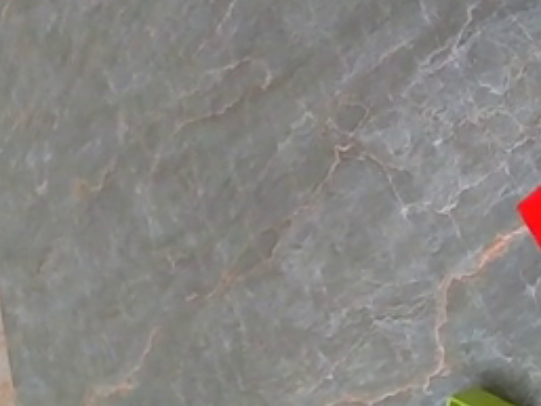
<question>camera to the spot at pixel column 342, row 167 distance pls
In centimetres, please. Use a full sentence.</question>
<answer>Looking through the camera, the spot at pixel column 342, row 167 is about 42.8 centimetres away.</answer>
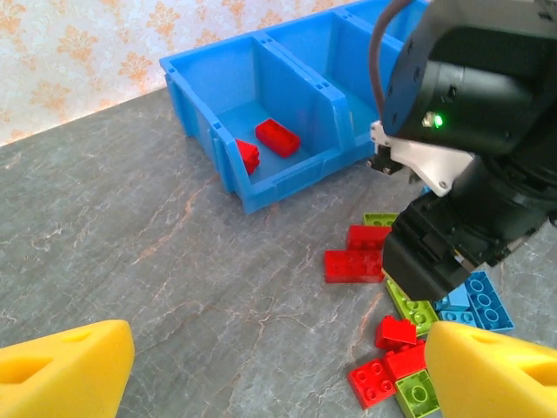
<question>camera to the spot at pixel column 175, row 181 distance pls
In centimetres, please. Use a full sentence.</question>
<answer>Looking through the camera, the spot at pixel column 175, row 181 is about 48.0 centimetres away.</answer>
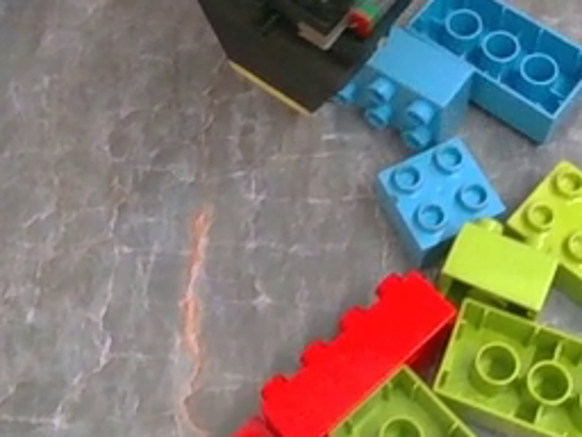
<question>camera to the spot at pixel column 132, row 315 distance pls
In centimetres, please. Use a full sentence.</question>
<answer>Looking through the camera, the spot at pixel column 132, row 315 is about 31.2 centimetres away.</answer>
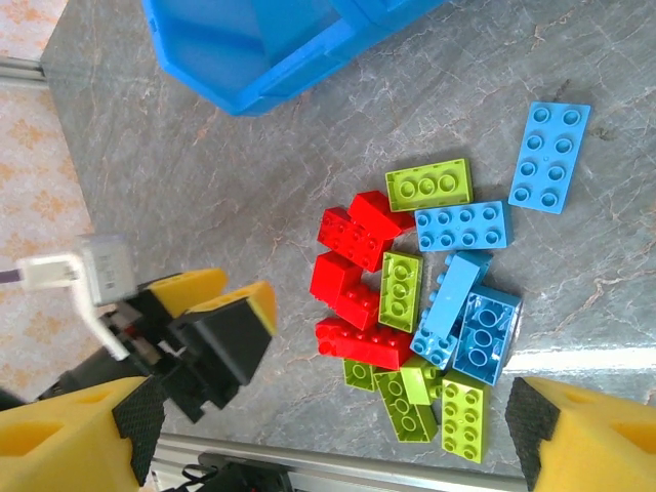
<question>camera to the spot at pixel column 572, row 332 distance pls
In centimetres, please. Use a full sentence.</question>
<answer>Looking through the camera, the spot at pixel column 572, row 332 is about 26.7 centimetres away.</answer>
